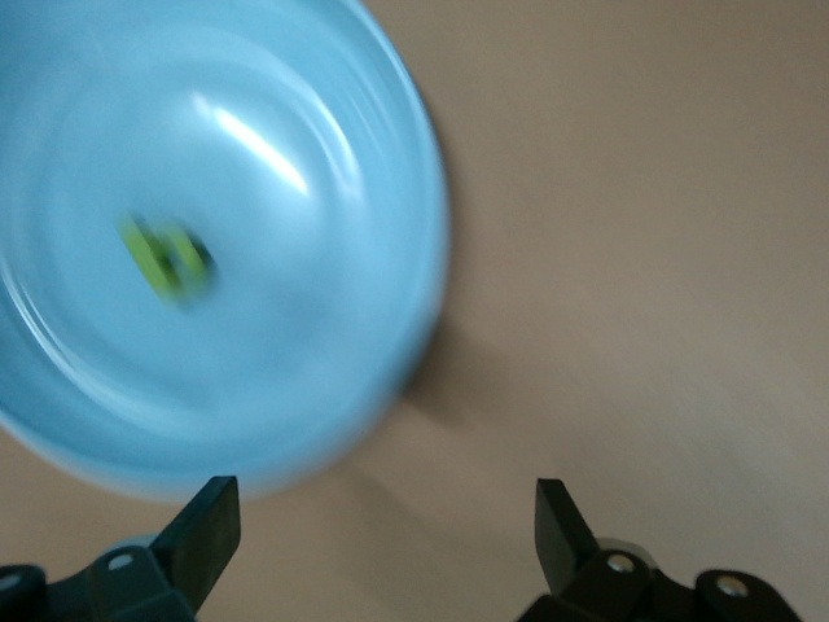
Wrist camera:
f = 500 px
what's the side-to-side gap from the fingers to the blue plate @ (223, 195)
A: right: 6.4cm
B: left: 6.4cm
B
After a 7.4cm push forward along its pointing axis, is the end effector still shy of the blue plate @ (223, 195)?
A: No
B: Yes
A
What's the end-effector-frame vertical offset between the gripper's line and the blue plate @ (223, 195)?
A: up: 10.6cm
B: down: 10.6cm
A
